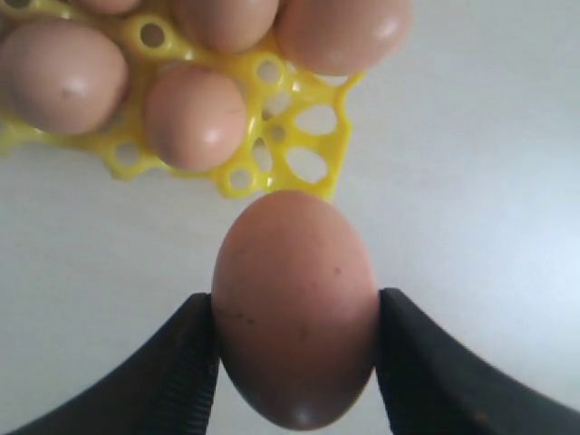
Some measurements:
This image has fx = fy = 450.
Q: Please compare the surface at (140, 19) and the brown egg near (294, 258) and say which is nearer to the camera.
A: The brown egg near (294, 258)
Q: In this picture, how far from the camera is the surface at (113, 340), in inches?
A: 9.3 inches
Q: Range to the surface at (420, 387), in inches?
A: 3.3 inches
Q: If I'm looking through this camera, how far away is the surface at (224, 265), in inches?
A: 4.3 inches
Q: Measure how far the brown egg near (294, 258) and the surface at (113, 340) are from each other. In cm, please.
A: 17.4 centimeters
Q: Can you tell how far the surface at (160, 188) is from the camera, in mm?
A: 233 millimeters
